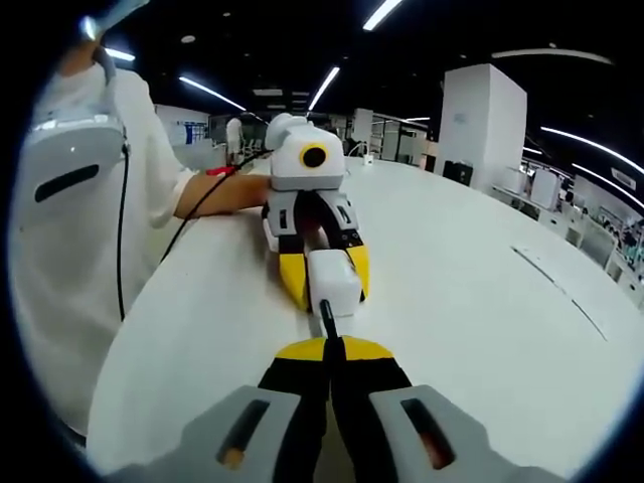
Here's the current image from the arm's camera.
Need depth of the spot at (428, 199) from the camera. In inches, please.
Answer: approximately 22.3in
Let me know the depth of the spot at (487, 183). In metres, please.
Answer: approximately 2.257m
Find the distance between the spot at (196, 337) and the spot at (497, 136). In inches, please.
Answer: approximately 131.9in
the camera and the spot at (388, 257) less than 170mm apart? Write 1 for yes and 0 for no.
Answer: 0
